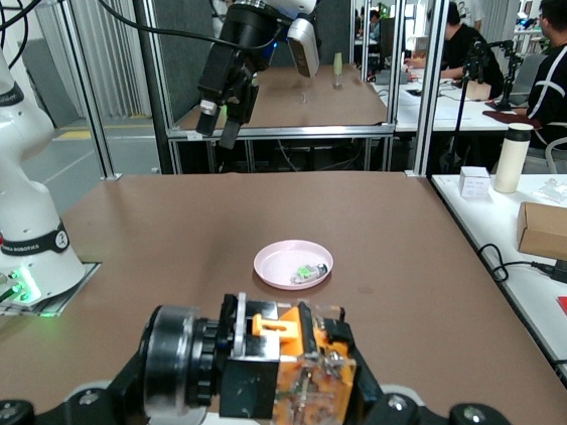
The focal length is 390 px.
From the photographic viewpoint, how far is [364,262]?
3.077 feet

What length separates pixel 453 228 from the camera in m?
1.07

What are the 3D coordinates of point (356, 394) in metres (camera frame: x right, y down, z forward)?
(0.023, 0.057, 0.122)

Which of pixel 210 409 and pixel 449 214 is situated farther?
pixel 449 214

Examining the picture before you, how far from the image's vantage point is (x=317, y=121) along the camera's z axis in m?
2.15

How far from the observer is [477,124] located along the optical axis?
6.799 ft

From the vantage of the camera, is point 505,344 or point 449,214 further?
point 449,214

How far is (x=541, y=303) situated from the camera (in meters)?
0.79

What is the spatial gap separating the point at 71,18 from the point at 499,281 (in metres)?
1.47

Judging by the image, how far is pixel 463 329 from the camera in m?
0.73

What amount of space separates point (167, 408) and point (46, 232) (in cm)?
82.1

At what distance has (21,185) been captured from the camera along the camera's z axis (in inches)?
29.13

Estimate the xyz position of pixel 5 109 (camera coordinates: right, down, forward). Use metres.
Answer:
(-0.505, -0.188, 0.698)

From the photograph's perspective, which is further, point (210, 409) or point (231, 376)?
point (210, 409)

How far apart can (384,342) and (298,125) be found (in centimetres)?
153.9

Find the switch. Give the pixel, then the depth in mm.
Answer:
(297, 377), 114 mm

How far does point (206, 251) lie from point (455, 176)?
918 millimetres

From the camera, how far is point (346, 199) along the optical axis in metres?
1.24
